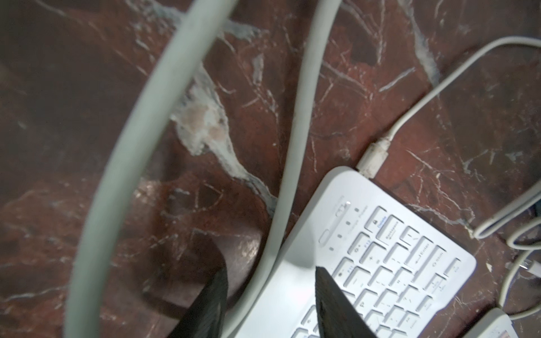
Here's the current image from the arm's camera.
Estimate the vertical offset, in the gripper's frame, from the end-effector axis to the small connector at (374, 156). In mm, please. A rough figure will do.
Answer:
Up 50 mm
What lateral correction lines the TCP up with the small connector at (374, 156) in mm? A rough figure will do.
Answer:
Right 52 mm
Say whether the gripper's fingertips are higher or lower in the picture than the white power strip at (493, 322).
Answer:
Higher
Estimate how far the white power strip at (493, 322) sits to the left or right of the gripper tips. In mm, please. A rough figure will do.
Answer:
Right 199 mm
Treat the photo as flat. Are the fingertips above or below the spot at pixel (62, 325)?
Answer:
Above
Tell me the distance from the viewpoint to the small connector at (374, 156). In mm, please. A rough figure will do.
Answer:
95 mm
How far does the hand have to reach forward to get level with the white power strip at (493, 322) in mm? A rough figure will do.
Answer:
30 mm
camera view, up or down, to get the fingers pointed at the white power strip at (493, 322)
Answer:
Down
